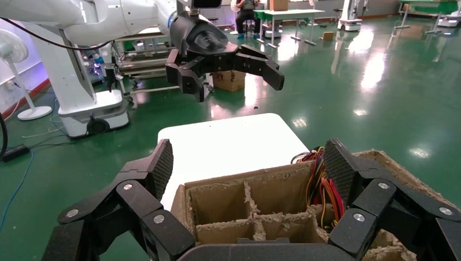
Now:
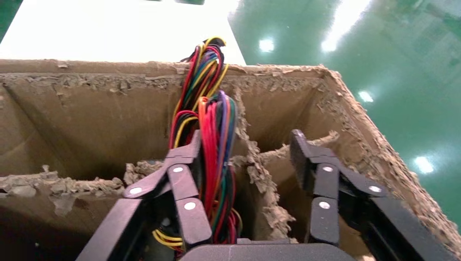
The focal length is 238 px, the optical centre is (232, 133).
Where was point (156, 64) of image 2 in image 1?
[299, 163]
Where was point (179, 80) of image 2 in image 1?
[309, 169]
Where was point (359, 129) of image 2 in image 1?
[402, 177]
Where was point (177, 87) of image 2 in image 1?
[308, 172]
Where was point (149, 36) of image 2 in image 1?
[237, 142]
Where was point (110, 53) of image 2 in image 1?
[218, 158]
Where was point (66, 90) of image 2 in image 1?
[265, 181]
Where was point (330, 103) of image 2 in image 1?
[384, 167]
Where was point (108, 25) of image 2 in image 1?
[211, 140]
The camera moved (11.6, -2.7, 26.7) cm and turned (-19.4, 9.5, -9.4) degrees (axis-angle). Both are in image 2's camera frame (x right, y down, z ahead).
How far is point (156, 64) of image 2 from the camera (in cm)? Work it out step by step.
In image 1: (299, 163)
Lens distortion: small
Without the rotation = (299, 163) rotated by (19.4, -9.5, 9.4) degrees = (259, 89)
Disparity in x = 259 - 156 = 103 px
Pixels from centre = 259 - 232 = 27 px
Depth = (focal length * move right - pixels from centre * move ahead) / disparity = (238 * 11.6 - 27 * 26.7) / 103 = (2760.8 - 720.9) / 103 = 2039.9 / 103 = 19.8 cm
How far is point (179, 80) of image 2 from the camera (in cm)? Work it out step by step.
In image 1: (309, 169)
Lens distortion: small
Without the rotation = (309, 169) rotated by (19.4, -9.5, 9.4) degrees = (267, 97)
Disparity in x = 267 - 179 = 88 px
Pixels from centre = 267 - 232 = 35 px
Depth = (focal length * move right - pixels from centre * move ahead) / disparity = (238 * 11.6 - 35 * 26.7) / 88 = (2760.8 - 934.5) / 88 = 1826.3 / 88 = 20.8 cm
